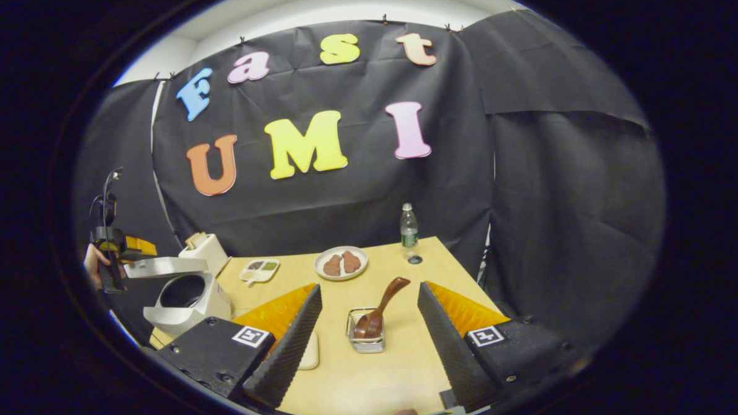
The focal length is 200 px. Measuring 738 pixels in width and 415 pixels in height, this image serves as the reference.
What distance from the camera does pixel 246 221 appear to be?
0.829 metres

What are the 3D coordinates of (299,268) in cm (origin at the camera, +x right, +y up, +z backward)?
(-26.7, -26.5, -70.3)

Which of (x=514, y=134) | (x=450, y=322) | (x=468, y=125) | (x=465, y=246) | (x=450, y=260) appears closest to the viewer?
(x=450, y=322)

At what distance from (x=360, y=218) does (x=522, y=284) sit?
3.023 ft

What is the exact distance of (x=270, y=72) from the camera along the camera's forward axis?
2.249ft

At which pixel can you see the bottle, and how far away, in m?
(408, 226), 0.671 m

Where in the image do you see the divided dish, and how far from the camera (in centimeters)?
[259,269], 67.8 centimeters

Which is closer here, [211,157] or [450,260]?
[450,260]

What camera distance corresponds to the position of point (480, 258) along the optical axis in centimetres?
103.6

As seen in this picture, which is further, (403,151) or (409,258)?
(403,151)

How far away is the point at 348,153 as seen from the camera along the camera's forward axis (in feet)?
2.816

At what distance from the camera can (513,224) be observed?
80.0 cm

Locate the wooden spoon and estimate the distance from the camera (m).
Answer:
[381,307], 0.353 m

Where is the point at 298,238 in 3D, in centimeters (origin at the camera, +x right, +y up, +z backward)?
(-33.0, -16.6, -89.1)

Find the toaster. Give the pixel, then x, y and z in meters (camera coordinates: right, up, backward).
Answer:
(203,247), at (-0.676, -0.185, -0.584)

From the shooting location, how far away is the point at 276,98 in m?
0.739

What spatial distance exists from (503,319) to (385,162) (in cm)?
85.1

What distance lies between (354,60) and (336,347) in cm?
129.1

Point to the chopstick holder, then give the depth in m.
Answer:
[367, 341], 0.310 m

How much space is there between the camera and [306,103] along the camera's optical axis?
2.562 feet

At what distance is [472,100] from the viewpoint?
2.702ft

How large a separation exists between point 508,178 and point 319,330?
1.052 metres

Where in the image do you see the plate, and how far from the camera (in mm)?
[341, 262], 710 mm
